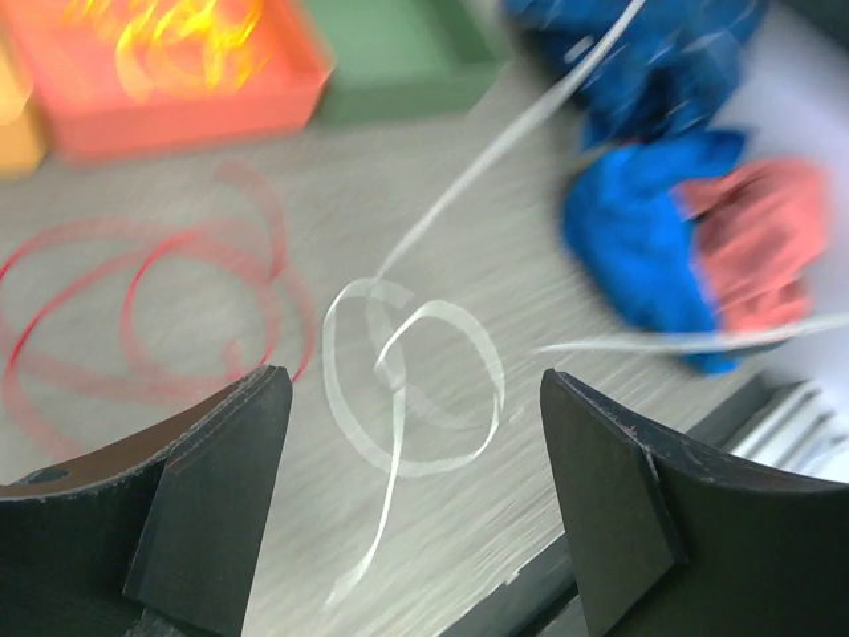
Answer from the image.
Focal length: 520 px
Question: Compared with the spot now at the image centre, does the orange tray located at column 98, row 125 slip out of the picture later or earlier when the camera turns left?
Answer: later

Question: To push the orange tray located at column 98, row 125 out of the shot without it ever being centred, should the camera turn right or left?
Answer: right

